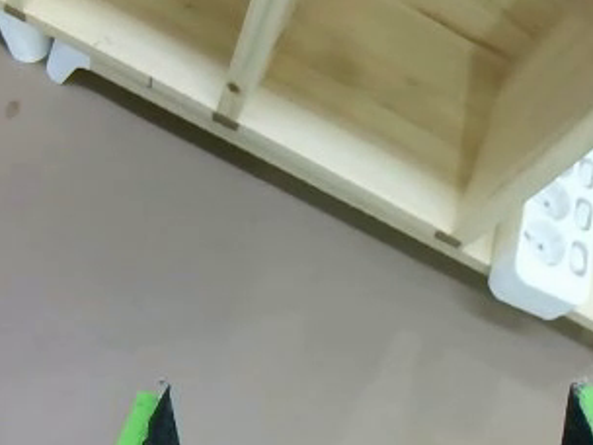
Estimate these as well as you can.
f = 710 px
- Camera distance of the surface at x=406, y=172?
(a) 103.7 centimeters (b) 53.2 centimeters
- b
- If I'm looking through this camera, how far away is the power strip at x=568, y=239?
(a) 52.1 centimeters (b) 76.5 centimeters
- a
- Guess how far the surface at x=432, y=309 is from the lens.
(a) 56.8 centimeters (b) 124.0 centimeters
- a
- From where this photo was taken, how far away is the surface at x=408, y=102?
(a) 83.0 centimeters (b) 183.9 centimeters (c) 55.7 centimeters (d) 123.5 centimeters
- c
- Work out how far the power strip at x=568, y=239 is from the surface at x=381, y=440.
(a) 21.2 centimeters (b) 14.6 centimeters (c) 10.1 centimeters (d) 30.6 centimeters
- a
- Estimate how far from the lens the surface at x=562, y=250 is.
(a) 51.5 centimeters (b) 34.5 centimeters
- a
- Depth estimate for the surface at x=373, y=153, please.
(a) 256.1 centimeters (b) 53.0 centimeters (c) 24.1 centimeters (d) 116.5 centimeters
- b
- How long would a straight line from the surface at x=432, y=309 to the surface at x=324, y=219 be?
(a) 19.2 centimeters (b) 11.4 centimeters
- b
